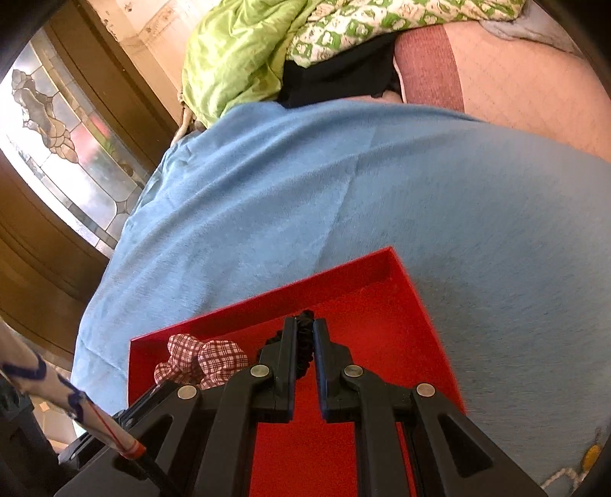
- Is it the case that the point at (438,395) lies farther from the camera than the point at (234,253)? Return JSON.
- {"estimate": false}
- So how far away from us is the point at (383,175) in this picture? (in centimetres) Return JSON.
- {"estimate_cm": 22.6}
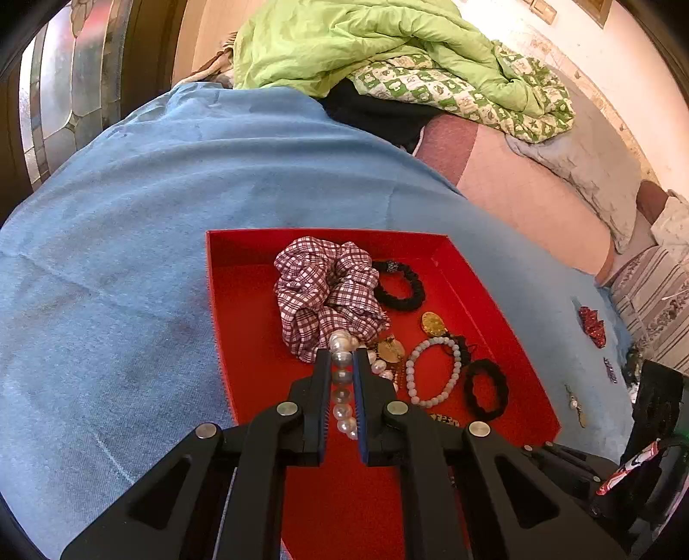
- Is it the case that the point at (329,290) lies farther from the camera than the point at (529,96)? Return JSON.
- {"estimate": false}
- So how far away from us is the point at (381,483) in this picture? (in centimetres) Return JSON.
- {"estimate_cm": 12.5}
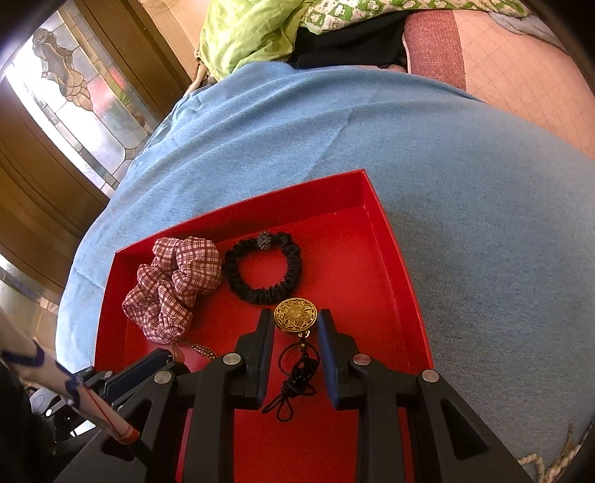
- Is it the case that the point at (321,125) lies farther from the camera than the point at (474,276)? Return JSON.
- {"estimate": true}
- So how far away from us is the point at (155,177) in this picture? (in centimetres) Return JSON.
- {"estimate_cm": 27.9}
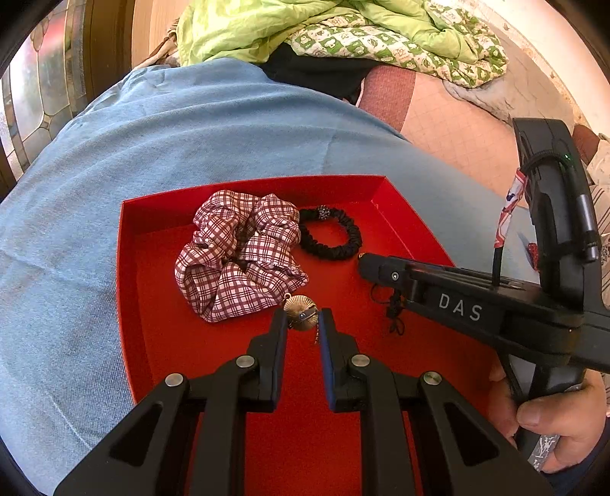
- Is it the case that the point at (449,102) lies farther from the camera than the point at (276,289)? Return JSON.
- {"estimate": true}
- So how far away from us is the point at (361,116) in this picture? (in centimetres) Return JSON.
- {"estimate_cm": 40.2}
